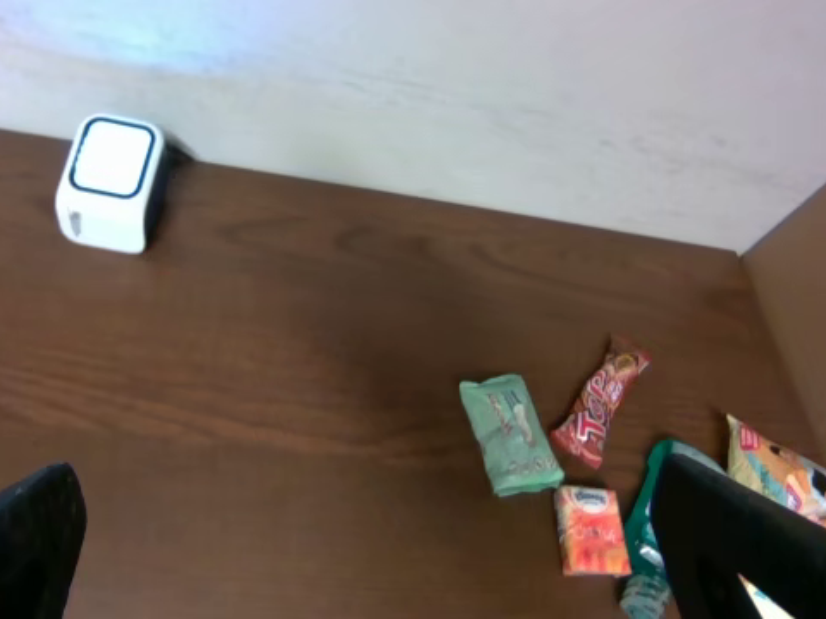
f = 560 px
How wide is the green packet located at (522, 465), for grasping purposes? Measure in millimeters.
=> around 61mm
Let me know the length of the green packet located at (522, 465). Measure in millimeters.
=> around 110mm
